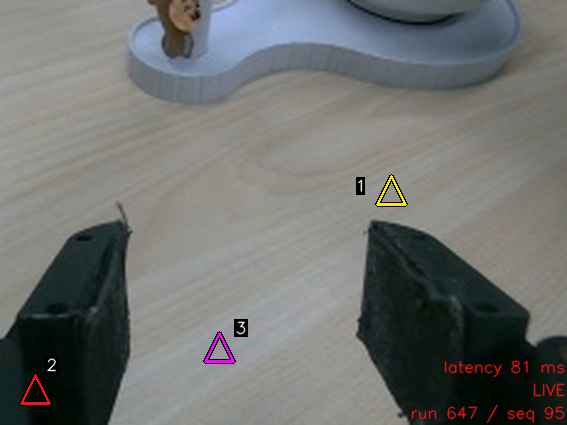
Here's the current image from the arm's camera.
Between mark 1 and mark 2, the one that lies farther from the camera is mark 1.
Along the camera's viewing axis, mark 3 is 6.8 inches out.
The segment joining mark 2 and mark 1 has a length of 7.6 inches.
